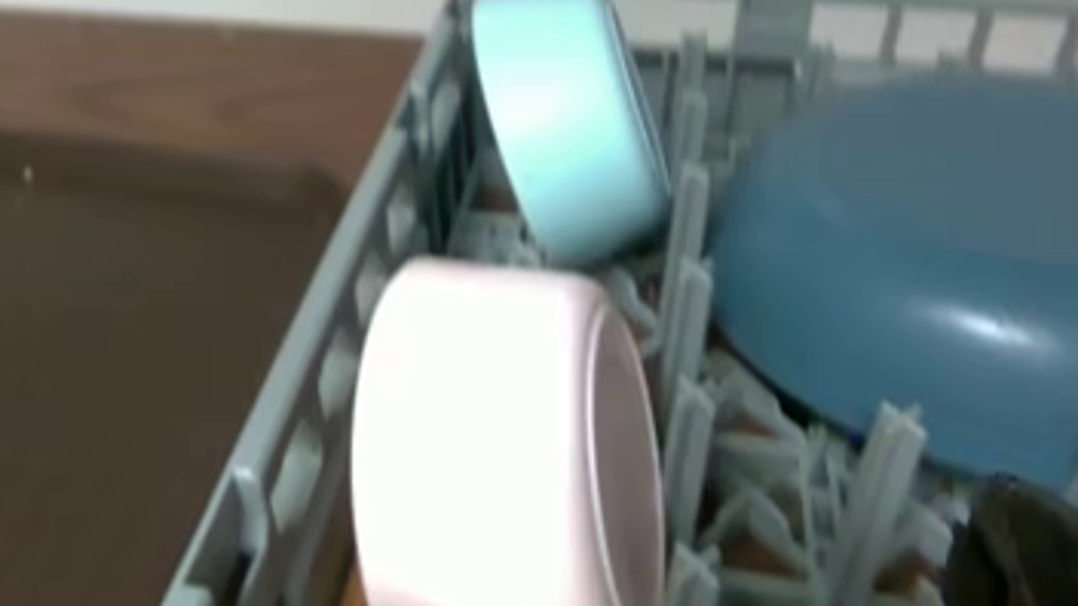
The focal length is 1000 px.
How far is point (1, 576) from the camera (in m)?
0.325
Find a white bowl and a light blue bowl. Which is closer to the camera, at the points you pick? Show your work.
White bowl: pixel (506, 454), depth ≈ 21.0 cm
Light blue bowl: pixel (568, 108), depth ≈ 34.8 cm
Compare the depths: 21.0 < 34.8
Answer: white bowl
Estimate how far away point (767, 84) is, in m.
0.491
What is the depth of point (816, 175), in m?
0.329
